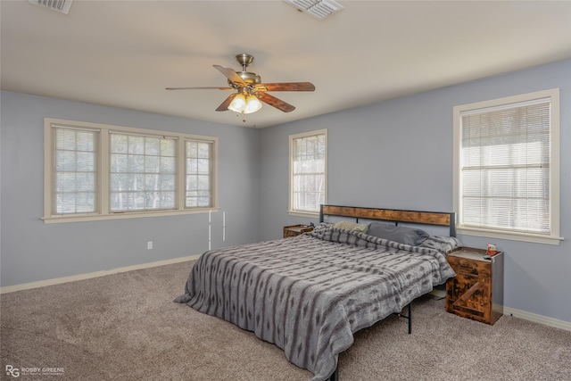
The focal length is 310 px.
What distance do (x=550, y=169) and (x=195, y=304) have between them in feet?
12.6

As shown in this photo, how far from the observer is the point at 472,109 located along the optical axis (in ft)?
11.4

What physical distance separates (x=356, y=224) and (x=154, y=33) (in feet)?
10.8

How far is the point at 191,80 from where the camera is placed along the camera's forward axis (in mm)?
3453

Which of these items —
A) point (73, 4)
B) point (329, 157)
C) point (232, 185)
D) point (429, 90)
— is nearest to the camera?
point (73, 4)

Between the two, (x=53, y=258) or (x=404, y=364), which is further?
(x=53, y=258)

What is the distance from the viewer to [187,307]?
338cm

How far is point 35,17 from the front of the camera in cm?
217

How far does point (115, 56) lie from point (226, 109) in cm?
109

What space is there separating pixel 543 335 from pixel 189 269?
442 centimetres

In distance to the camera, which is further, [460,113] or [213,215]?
[213,215]

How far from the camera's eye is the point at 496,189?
3363mm

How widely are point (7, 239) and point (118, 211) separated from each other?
51.5 inches

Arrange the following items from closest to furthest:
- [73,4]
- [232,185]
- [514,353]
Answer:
[73,4]
[514,353]
[232,185]

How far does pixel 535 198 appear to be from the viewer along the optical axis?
3.10 m

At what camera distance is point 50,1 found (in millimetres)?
1977

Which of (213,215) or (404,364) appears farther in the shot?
(213,215)

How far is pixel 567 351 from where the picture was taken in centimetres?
252

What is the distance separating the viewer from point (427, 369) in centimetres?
226

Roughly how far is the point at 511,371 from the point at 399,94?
3.11 m

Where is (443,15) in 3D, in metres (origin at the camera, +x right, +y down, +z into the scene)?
(1.11, -1.23, 2.15)

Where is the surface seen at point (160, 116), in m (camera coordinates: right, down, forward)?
(-2.11, -1.24, 5.15)

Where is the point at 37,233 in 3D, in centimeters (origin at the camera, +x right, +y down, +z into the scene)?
(-331, 57, 408)
